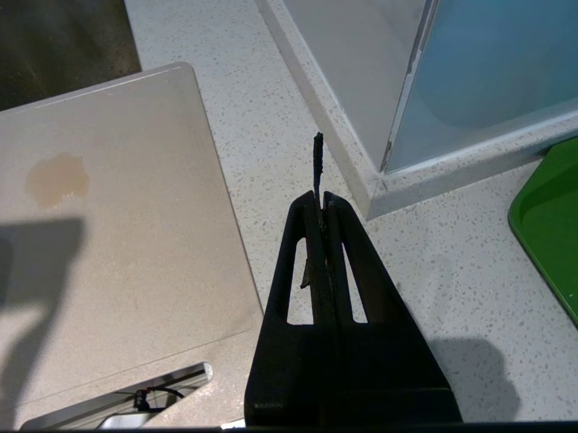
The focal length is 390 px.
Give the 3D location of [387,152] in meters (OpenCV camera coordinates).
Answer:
(0.078, -0.051, 0.308)

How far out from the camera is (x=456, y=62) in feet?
0.807

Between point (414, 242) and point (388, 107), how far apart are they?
129 mm

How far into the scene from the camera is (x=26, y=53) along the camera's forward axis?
2.162 feet

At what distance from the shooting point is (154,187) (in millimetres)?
382

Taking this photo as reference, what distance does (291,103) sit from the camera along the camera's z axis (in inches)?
17.26

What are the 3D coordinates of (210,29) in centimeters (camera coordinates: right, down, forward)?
(-10.3, -24.6, 50.8)

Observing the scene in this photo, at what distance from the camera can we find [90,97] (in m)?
0.447

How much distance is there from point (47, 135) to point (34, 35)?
0.340 meters

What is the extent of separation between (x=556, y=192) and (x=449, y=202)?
9.8cm

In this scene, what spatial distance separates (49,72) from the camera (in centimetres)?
69.7

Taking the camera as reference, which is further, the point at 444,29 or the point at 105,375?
the point at 105,375

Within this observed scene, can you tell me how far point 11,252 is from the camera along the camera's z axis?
353 mm

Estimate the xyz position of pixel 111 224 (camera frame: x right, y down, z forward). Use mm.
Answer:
(-167, 7, 364)

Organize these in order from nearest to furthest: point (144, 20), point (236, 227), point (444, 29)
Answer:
point (444, 29)
point (236, 227)
point (144, 20)

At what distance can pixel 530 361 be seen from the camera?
297 millimetres

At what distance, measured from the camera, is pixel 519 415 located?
10.94 inches

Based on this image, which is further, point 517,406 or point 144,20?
point 144,20

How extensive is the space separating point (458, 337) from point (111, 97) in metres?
0.434

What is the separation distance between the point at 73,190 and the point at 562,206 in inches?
18.33

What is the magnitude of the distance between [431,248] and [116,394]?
0.935ft

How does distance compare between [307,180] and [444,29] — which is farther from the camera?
[307,180]

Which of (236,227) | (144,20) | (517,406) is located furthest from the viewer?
(144,20)
